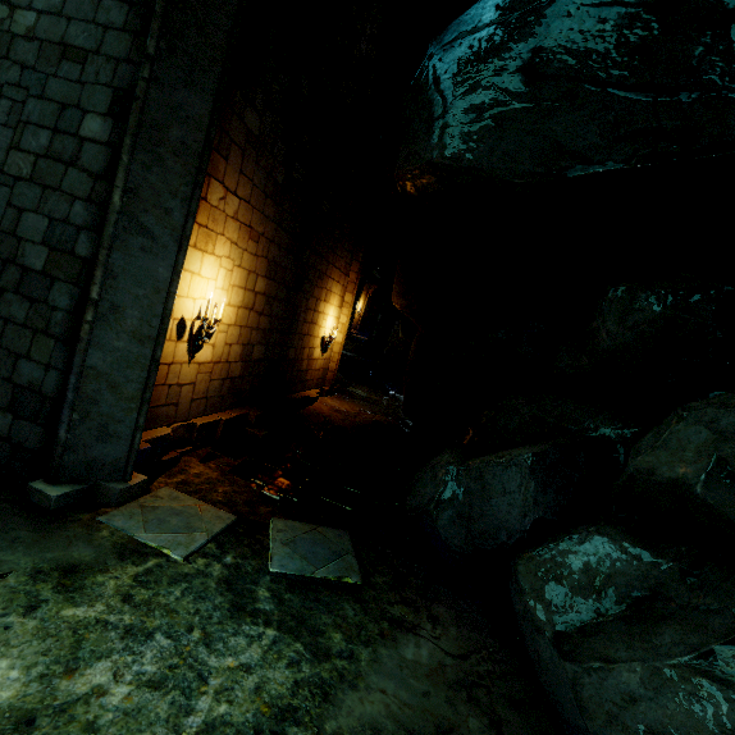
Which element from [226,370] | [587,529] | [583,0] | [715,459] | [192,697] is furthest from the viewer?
[226,370]

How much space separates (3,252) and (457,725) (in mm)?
7045

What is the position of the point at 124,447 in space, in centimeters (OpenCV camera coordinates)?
(-286, 95, 485)

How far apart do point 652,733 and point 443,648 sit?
1.98m

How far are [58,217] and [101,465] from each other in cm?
296

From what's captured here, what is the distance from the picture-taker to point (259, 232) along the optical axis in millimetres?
7430

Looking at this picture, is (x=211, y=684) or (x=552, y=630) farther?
(x=552, y=630)

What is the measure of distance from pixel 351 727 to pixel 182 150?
5757mm

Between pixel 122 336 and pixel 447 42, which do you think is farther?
pixel 447 42

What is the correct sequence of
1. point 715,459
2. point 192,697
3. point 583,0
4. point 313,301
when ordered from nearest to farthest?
point 192,697, point 715,459, point 583,0, point 313,301

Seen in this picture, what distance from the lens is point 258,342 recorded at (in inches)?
332

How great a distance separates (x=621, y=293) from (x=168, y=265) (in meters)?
5.62

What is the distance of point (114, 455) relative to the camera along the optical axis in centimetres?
481

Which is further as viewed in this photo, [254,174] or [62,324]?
[254,174]

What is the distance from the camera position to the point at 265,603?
4024 millimetres

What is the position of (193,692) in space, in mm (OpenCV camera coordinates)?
(-1257, 2356, 2903)

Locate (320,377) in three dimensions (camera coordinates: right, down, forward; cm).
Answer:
(-150, 33, 1320)

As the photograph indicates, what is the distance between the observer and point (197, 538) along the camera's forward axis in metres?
4.59

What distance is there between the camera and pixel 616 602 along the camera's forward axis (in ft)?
12.6

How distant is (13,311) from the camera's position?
497 cm

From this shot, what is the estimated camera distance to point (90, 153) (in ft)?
16.3

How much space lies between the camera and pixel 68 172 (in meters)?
4.98

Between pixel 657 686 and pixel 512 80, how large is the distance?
636 centimetres
